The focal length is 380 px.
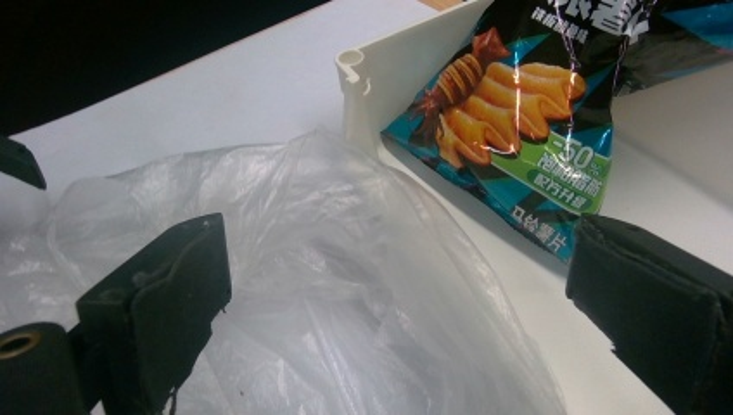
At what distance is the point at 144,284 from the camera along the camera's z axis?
61 millimetres

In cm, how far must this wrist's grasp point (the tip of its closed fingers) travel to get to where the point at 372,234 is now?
7.9

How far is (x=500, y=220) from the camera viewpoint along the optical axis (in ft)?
0.820

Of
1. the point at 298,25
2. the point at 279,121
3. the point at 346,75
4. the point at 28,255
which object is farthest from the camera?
the point at 298,25

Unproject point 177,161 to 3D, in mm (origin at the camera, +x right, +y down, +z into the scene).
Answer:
(-95, -23, 188)

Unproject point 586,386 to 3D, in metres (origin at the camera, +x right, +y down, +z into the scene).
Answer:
(0.115, 0.093, 0.194)

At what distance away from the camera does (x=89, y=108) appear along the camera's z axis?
0.379 m

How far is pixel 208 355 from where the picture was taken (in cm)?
21.9

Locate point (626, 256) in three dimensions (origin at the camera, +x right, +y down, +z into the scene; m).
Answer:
(0.051, 0.010, 0.073)

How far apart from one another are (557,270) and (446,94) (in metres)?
0.130

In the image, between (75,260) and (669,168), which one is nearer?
(75,260)

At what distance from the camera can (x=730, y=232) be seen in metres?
0.234

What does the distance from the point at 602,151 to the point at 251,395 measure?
8.86 inches

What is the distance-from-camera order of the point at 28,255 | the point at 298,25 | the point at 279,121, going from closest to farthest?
the point at 28,255
the point at 279,121
the point at 298,25

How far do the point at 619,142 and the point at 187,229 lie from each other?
12.26 inches

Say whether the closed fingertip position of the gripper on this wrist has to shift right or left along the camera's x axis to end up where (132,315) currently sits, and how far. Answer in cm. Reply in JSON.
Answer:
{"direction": "left", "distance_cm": 4.5}

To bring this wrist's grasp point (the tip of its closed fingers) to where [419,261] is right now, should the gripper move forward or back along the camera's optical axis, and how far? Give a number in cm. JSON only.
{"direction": "forward", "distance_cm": 5.5}

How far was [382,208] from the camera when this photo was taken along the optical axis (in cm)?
18.6

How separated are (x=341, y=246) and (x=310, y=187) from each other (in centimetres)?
3.7

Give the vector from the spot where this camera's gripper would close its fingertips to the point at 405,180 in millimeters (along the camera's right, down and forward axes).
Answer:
(9, -19, 63)

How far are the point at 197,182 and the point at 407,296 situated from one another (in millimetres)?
115

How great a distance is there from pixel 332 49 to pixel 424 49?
0.157m

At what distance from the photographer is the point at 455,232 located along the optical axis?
159mm

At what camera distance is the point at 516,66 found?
21.4 cm

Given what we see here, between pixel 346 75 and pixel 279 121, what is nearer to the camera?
pixel 346 75

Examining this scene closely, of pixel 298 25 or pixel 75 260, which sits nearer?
pixel 75 260

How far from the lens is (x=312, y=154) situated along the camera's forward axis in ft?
0.647
